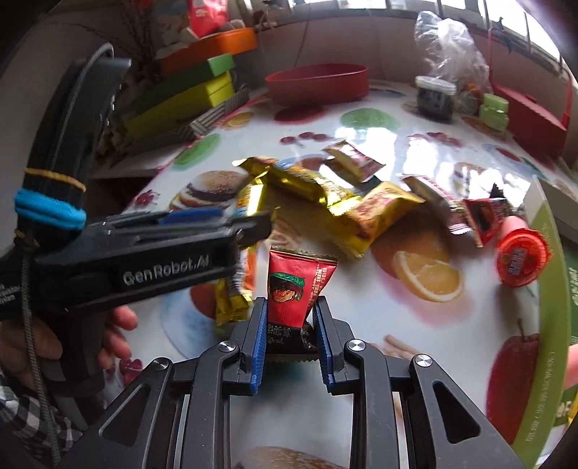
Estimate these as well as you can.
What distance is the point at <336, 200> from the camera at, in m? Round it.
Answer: 0.16 meters
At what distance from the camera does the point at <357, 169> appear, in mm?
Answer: 183 millimeters
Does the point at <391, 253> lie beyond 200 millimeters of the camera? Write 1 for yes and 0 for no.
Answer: 0
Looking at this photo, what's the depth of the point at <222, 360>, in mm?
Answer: 70 millimeters
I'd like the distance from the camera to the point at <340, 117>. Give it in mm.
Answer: 285 millimeters
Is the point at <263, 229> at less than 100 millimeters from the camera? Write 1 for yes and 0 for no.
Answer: 0
